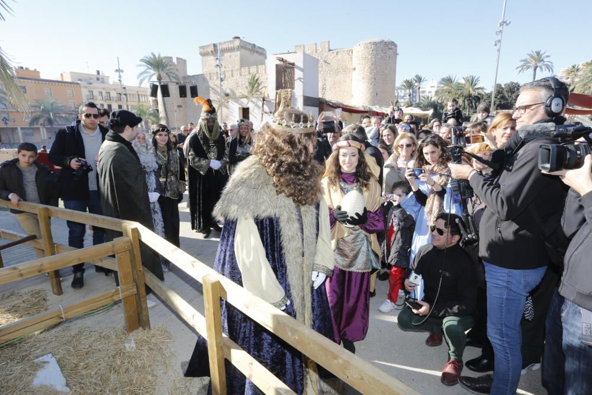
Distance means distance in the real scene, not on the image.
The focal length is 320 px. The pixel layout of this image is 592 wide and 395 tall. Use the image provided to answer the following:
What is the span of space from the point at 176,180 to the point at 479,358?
424 cm

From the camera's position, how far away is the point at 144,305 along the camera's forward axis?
3016 mm

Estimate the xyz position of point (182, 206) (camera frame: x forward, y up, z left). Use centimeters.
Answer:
(806, -23, 288)

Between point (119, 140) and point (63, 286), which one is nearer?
point (119, 140)

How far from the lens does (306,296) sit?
6.61 feet

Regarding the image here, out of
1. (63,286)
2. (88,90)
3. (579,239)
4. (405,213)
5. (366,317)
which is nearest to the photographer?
(579,239)

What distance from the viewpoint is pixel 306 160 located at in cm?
191

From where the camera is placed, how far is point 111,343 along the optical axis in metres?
2.86

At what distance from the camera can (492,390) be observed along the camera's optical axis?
207 cm

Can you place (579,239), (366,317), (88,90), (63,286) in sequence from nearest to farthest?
(579,239), (366,317), (63,286), (88,90)

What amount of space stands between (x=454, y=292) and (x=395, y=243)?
859 millimetres

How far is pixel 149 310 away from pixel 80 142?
2.33 metres

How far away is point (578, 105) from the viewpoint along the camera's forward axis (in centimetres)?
868

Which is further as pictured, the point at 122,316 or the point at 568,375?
the point at 122,316

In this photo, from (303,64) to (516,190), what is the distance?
20050 mm

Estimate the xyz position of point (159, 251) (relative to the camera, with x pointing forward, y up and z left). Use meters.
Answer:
(2.39, -0.41, 1.03)

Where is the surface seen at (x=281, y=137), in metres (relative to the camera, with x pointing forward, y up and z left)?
(1.86, 0.35, 0.09)

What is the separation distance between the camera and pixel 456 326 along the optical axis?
100 inches

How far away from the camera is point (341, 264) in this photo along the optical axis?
110 inches

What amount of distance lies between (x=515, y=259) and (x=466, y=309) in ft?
3.10

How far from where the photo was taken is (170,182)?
15.5 ft

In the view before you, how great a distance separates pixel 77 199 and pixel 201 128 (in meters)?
2.18
